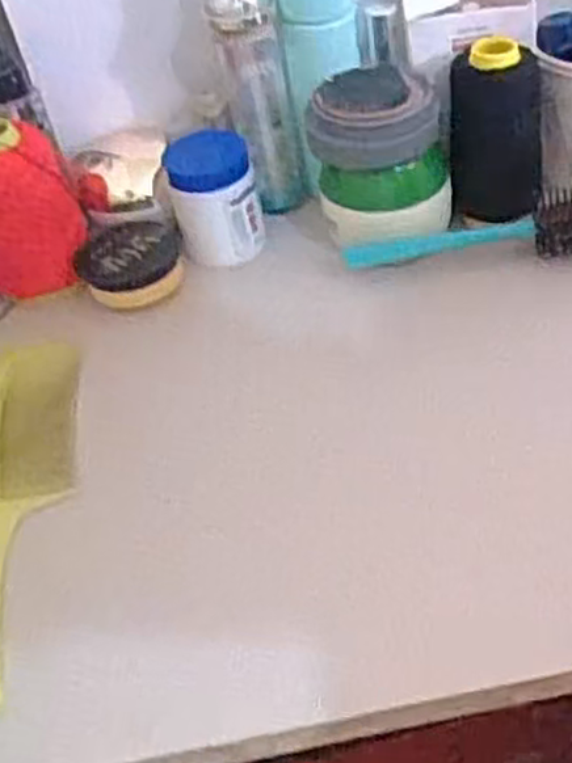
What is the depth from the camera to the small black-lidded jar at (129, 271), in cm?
54.3
